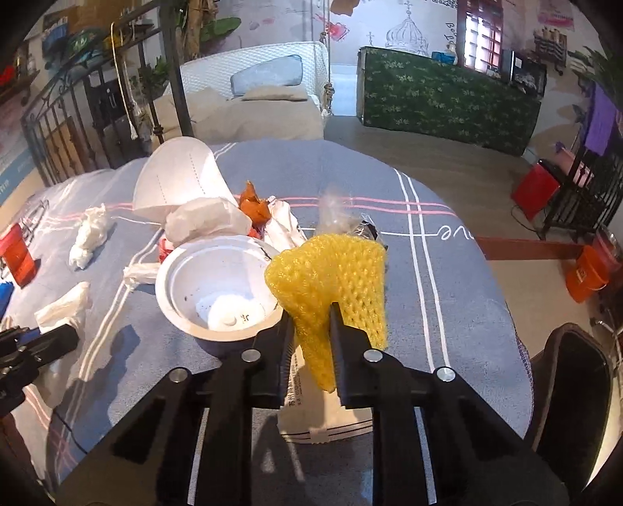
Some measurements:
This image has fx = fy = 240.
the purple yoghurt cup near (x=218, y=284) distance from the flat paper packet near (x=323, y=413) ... 12 cm
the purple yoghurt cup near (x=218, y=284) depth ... 18 cm
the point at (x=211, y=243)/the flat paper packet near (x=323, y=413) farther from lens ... The point at (x=211, y=243)
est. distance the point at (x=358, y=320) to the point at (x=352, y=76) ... 251 cm
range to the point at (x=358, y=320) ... 13 cm
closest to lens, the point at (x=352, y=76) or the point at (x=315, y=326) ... The point at (x=315, y=326)
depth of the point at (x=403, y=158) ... 144 cm
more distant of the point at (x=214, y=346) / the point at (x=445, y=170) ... The point at (x=445, y=170)
